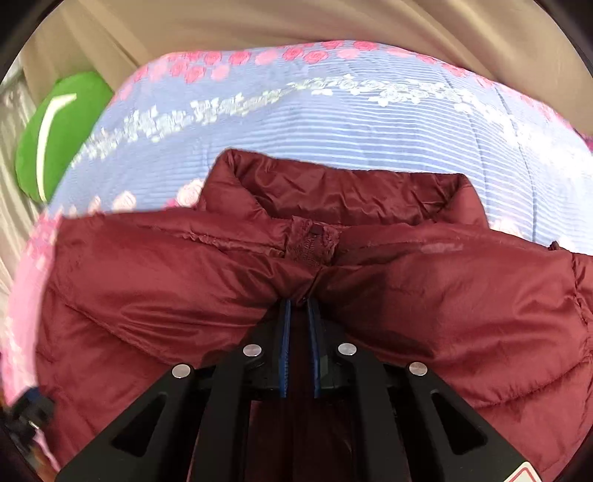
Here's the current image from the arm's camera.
In this image, which is closer: the point at (220,168) or the point at (224,309)?
A) the point at (224,309)
B) the point at (220,168)
A
In this picture, how far from the camera is the point at (194,147)?
A) 106 mm
B) 220 mm
B
distance the point at (194,147) and the point at (220,168)
A) 99 mm
B) 31 mm
C) 56 mm
D) 17 mm
A
Give me the depth of the point at (130,174).
A) 225 mm
B) 479 mm
A
The point at (356,360) is less than 40 mm from camera, true?
A) No
B) Yes
A
Which lies at the greater depth: the point at (380,65) or the point at (355,154)?
A) the point at (355,154)
B) the point at (380,65)
B
Roughly how far is the point at (130,174) from the point at (355,154) in the actual scene?
A) 183 mm
B) 400 mm
C) 270 mm
C
